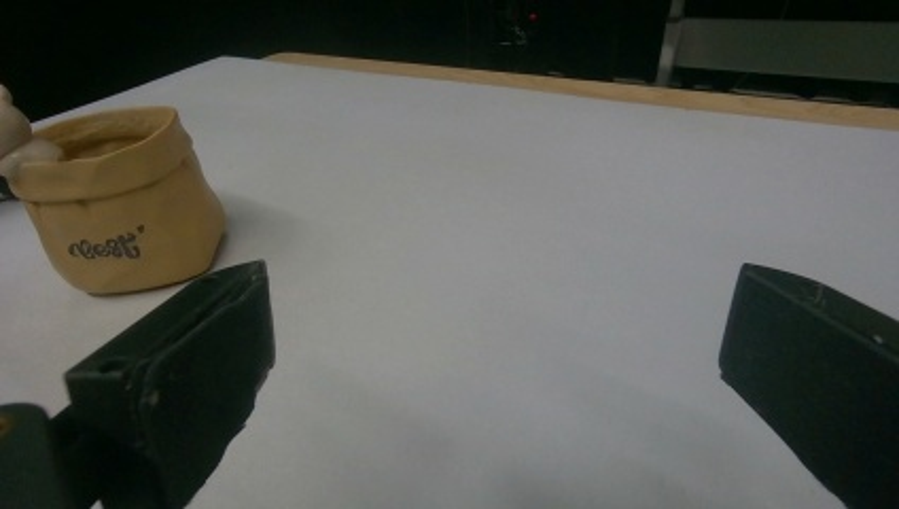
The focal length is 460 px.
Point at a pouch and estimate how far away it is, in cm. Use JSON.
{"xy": [117, 198], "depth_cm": 21.1}
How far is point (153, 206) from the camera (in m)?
0.221
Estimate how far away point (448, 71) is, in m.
0.555
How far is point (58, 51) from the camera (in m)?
0.715
